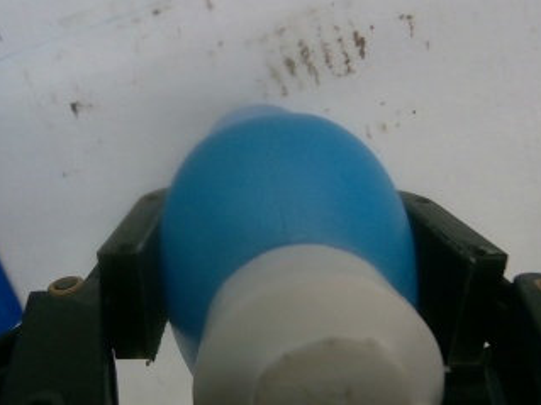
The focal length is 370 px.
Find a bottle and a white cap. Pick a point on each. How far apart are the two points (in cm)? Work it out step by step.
Bottle: at (289, 273), depth ≈ 5.7 cm
White cap: at (316, 339), depth ≈ 4.9 cm
Offset across the image ≈ 0.8 cm
Depth offset = 5.7 - 4.9 = 0.8 cm
Distance = √(offset across the image² + depth offset²) = √(0.8² + 0.8²) = 1.1 cm
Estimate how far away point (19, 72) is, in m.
0.220
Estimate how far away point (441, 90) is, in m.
0.235
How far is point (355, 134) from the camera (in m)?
0.238
